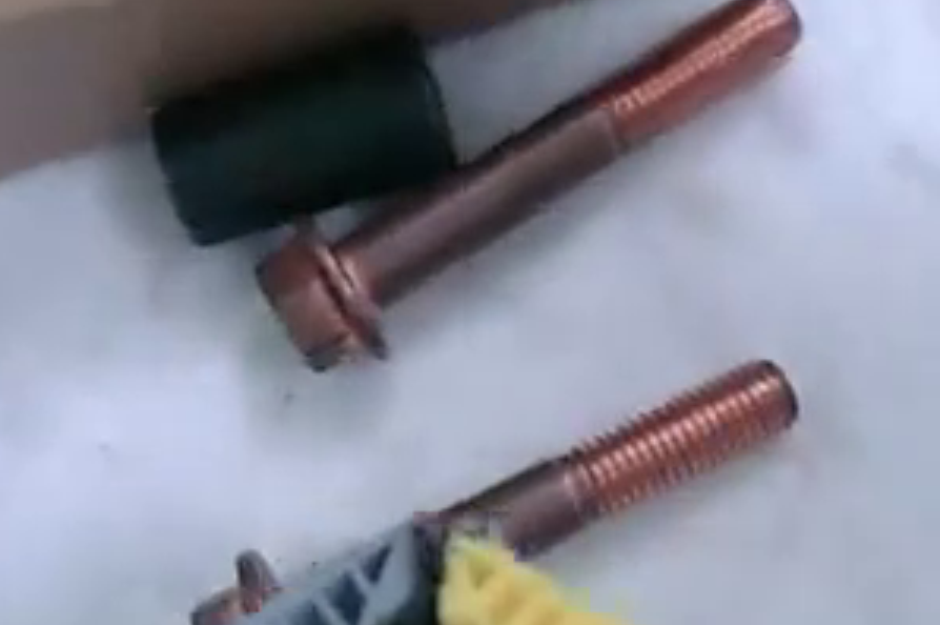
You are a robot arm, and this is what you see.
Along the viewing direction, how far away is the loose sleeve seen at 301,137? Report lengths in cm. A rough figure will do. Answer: Around 21 centimetres.
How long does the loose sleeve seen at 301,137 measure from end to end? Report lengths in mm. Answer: Around 42 millimetres.
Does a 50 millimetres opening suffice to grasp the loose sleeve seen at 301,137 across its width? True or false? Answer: True.
